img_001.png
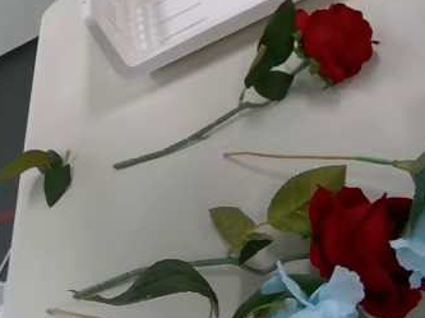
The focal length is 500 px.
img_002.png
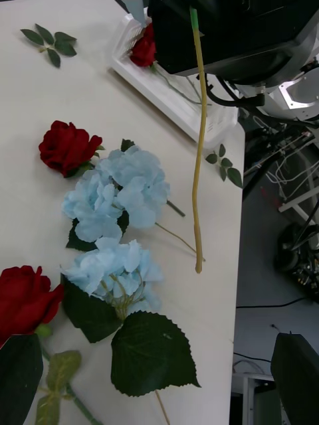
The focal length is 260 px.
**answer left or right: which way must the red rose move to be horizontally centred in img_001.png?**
Left.

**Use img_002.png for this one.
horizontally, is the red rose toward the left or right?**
Left.

